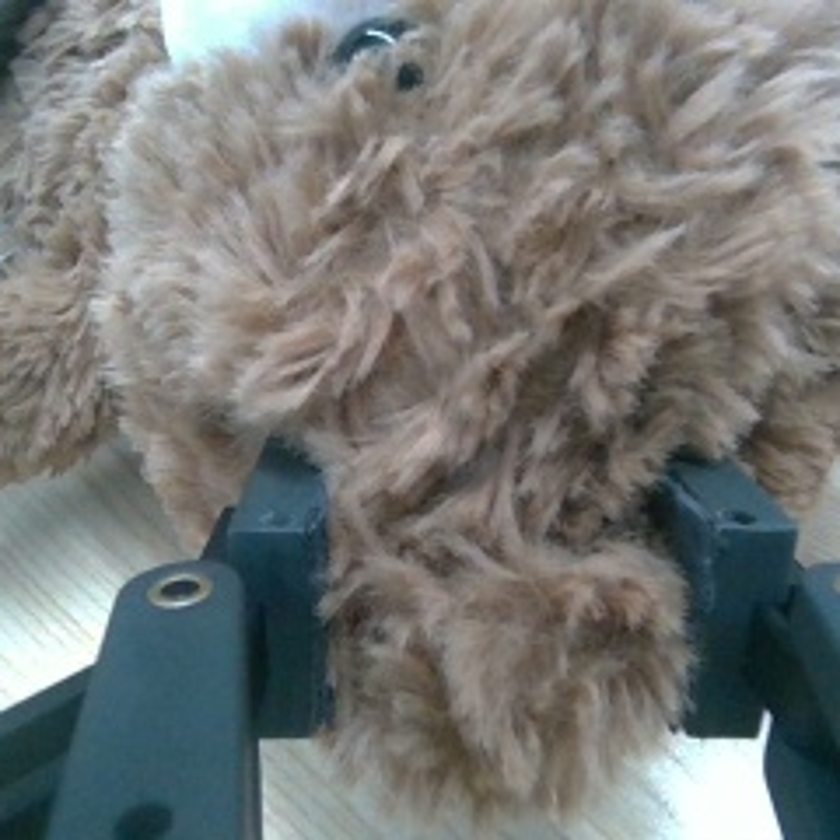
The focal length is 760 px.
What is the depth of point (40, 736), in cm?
6.1
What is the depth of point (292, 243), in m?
0.08
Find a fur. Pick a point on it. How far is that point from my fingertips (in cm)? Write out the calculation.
Where the fingertips would meet: pixel (471, 463), depth ≈ 11.2 cm
Fur: pixel (705, 225), depth ≈ 7.7 cm
Forward = object depth - fingertip depth = 7.7 - 11.2 = -3.5 cm
Right of the fingertips ≈ 2.1 cm
Down from the fingertips ≈ -2.6 cm
Straight-line distance = √(forward² + right² + down²) = √((-3.5)² + 2.1² + (-2.6)²) = 4.8 cm
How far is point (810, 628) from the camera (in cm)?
6.6
